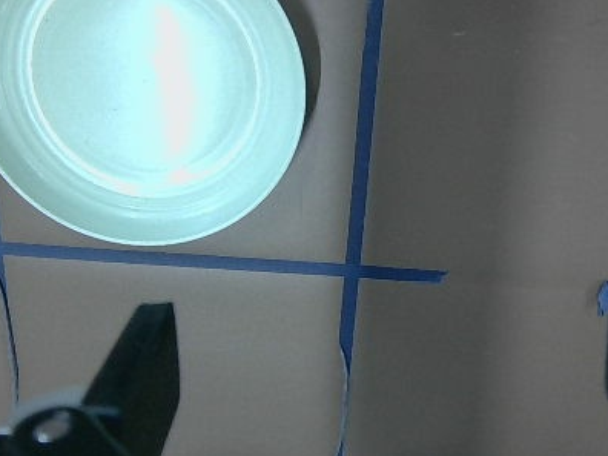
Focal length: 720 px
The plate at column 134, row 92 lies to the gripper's left.
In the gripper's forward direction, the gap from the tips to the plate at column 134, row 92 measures 10.8 inches.
